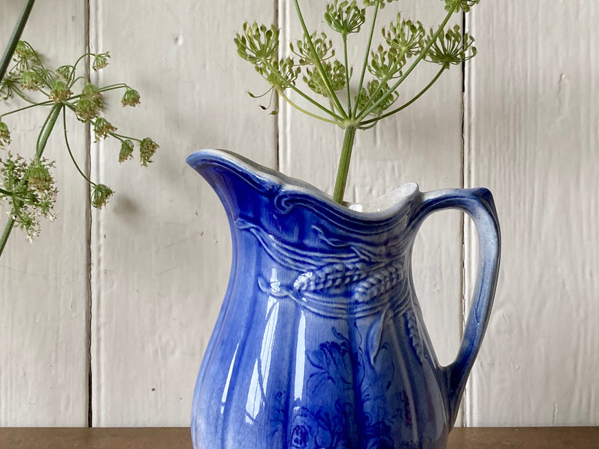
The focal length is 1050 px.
Let me check the distance from the jug handle at (483, 283) to the jug rim at (310, 190). -> 113 millimetres
length the jug rim please -> 101 millimetres
Could you tell me how long the jug handle is in the real world? -> 120 millimetres
